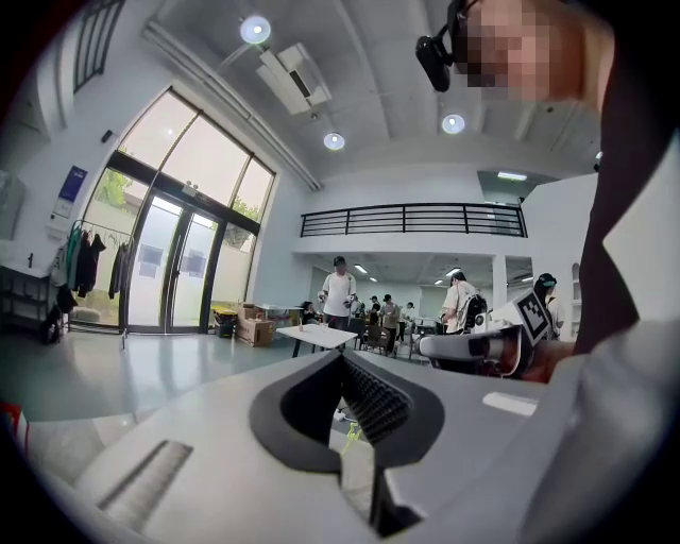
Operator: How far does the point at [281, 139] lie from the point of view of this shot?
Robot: ~3.10 metres
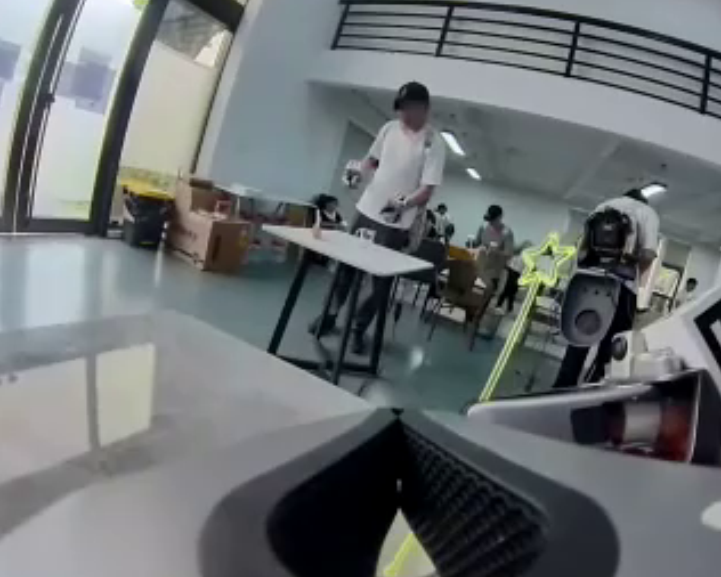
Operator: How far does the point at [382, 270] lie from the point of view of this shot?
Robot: ~1.39 metres
